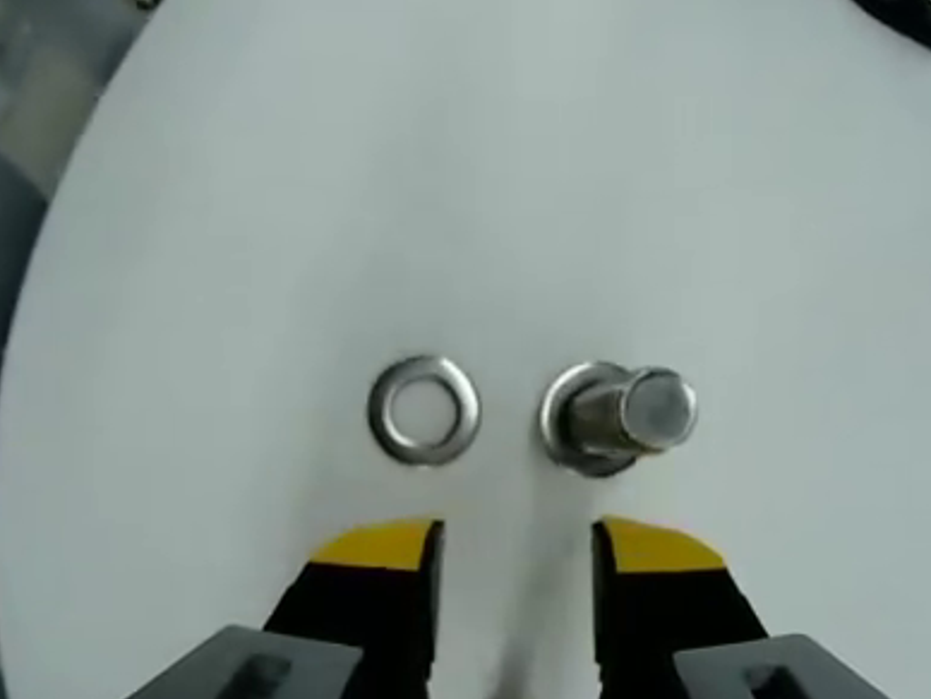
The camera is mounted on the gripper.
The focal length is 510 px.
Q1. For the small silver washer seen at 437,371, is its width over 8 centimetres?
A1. no

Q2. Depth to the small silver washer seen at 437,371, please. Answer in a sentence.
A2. The camera is 16.1 centimetres from the small silver washer seen at 437,371.

